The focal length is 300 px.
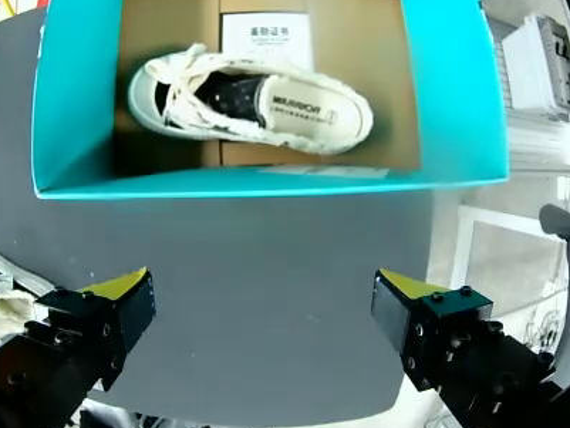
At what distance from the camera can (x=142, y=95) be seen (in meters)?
0.266

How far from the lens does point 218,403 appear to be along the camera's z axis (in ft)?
1.290

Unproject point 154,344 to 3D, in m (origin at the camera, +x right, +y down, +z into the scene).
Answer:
(-0.179, 0.191, 0.369)

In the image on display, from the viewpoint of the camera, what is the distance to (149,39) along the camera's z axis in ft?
0.995

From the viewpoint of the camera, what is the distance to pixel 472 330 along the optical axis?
2.74 inches

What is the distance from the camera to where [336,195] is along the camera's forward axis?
354 millimetres

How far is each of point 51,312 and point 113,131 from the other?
1.033ft

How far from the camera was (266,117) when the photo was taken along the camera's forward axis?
0.244 m

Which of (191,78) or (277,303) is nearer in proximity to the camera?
(191,78)

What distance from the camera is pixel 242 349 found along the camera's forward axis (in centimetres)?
37.8

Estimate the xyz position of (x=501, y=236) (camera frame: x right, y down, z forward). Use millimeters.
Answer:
(484, 69, 547)

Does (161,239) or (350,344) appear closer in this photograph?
(161,239)

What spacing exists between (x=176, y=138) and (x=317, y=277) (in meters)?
0.239

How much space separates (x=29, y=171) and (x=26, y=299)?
0.633 ft

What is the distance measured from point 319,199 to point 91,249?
305mm

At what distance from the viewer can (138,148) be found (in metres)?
0.323

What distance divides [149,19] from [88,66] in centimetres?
11.7

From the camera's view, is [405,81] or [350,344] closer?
[405,81]

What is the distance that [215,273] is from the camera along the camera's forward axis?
0.359 meters

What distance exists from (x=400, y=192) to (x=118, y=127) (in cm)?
36.0

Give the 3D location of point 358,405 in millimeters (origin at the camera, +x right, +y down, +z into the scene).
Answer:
(125, 322, 415)
